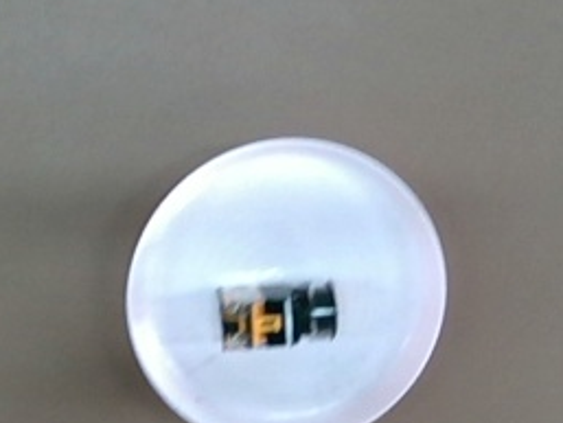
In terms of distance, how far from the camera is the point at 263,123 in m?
0.491

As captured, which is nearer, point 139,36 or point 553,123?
point 139,36

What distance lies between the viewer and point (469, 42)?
498 millimetres

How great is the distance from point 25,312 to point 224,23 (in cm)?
20.0

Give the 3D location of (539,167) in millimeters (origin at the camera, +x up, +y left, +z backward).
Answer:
(25, -153, -514)

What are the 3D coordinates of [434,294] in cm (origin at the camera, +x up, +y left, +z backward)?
(-5.0, -9.0, -50.3)

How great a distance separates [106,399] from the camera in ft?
1.650

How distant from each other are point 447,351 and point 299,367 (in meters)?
0.094

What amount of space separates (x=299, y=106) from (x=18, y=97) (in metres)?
0.155

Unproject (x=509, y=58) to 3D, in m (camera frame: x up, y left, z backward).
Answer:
(0.086, -0.130, -0.502)

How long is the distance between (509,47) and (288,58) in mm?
127

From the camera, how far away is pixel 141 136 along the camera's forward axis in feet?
1.585

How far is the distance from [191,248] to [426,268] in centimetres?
13.8

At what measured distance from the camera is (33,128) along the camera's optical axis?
475 millimetres

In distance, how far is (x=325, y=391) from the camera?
517 mm

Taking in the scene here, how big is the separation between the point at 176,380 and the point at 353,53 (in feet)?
0.704

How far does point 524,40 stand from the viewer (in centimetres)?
50.2

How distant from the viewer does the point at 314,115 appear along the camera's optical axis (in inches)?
19.42

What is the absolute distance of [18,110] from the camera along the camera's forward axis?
0.472 metres
